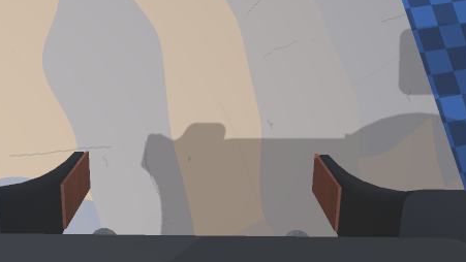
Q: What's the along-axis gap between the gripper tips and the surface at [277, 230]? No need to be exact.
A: 3 cm.
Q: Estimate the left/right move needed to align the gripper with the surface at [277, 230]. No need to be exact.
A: Right: 3 cm.
